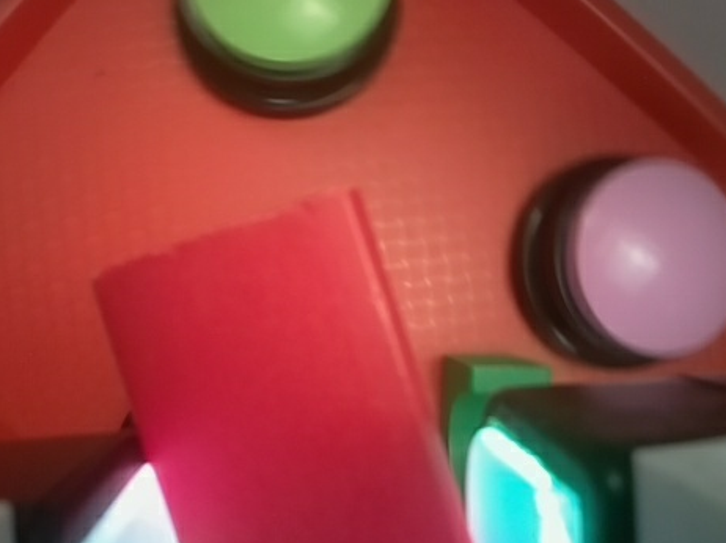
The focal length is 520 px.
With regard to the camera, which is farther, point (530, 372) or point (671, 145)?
point (671, 145)

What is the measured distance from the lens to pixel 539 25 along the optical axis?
22.5 centimetres

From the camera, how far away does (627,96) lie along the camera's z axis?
229 millimetres

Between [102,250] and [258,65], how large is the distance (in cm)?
9.1

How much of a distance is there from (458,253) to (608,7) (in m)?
0.124

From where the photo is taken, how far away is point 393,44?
0.214 metres

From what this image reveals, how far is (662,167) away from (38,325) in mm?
240

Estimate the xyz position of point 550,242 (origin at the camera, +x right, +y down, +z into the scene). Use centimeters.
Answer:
(6.9, -1.1, 19.5)

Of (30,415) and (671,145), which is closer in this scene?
(30,415)

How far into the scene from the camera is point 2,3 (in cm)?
17.6

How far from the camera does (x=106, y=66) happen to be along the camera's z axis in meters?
0.194

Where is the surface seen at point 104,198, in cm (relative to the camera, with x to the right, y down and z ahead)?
(-9.9, -2.8, 19.1)

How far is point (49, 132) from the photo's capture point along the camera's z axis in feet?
0.621

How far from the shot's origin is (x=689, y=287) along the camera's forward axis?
0.188 m

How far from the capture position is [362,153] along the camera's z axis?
0.209m

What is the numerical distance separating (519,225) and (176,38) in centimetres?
15.7

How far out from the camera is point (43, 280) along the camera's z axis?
18.7 centimetres

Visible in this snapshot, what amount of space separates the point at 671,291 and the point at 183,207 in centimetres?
18.2

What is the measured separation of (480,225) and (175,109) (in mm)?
130

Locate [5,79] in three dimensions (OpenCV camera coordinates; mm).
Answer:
(-139, -76, 187)
